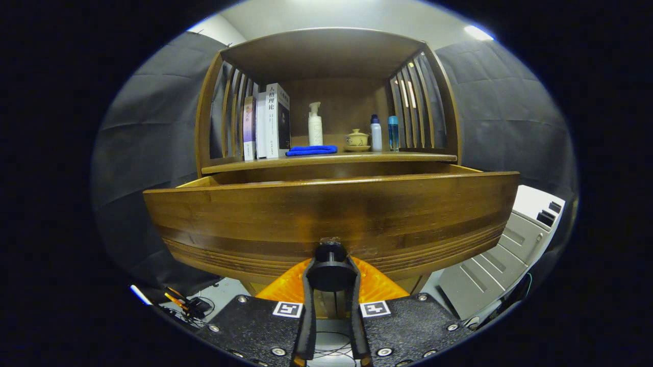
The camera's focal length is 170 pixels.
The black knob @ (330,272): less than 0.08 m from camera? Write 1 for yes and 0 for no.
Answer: 0
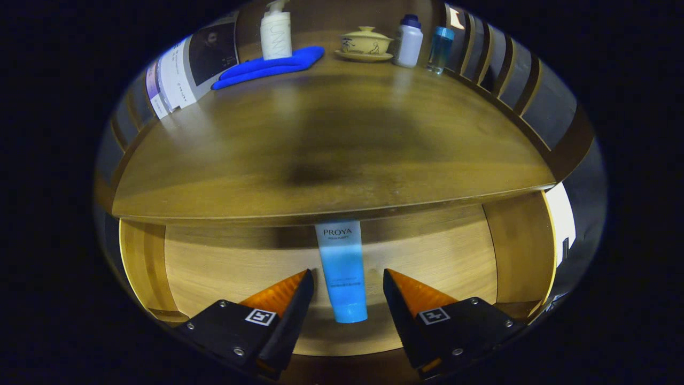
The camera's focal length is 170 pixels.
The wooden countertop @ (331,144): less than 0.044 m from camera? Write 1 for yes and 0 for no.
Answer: 0
